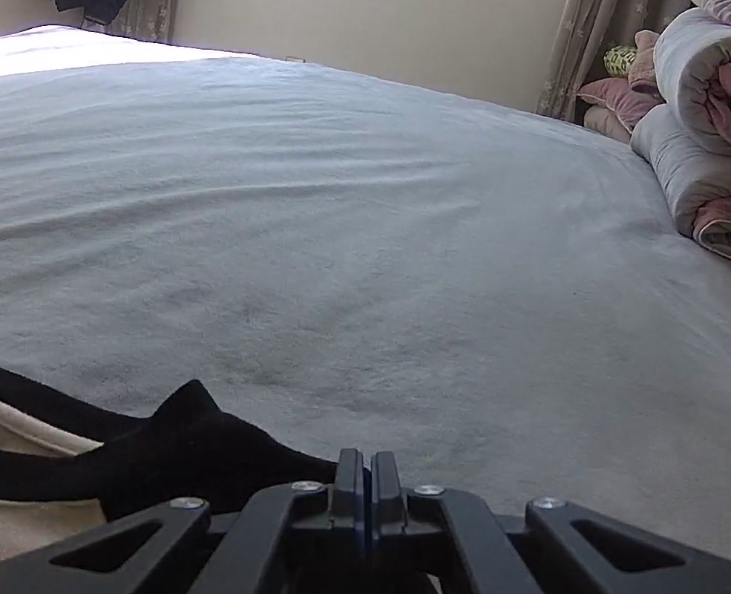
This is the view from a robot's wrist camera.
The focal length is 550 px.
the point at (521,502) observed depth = 18.2 centimetres
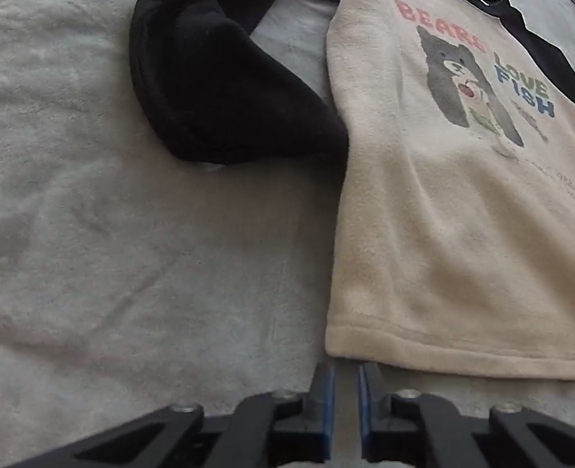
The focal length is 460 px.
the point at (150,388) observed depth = 15.4 centimetres
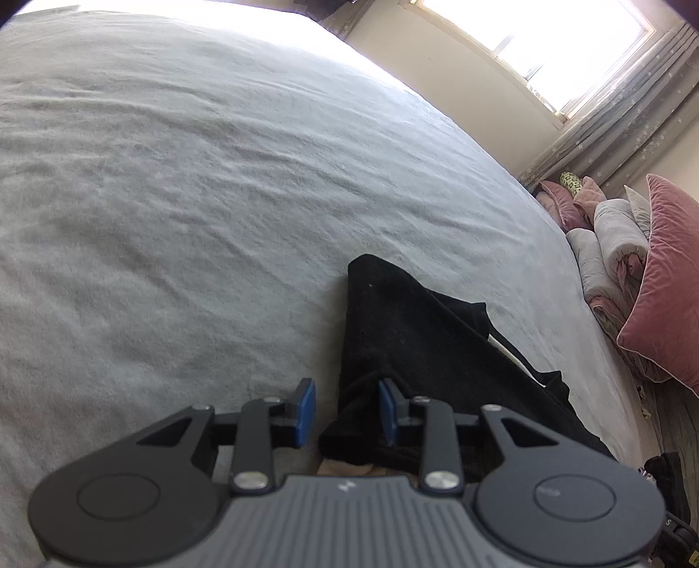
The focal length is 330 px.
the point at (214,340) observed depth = 15.8 centimetres
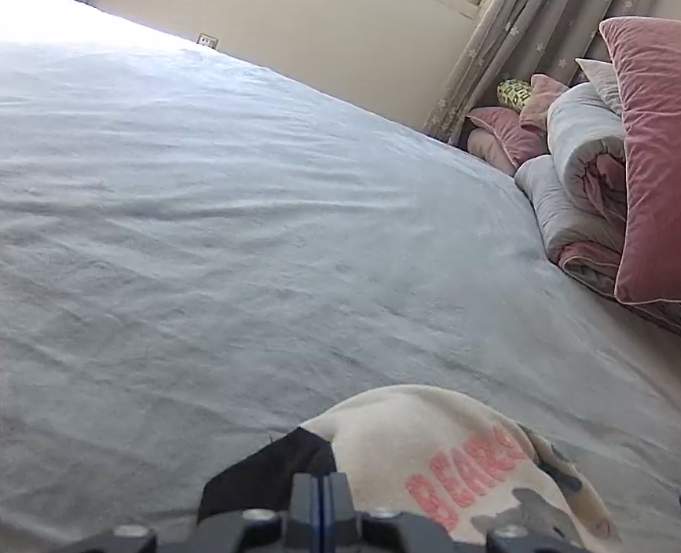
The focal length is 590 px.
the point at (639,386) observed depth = 65.7 centimetres
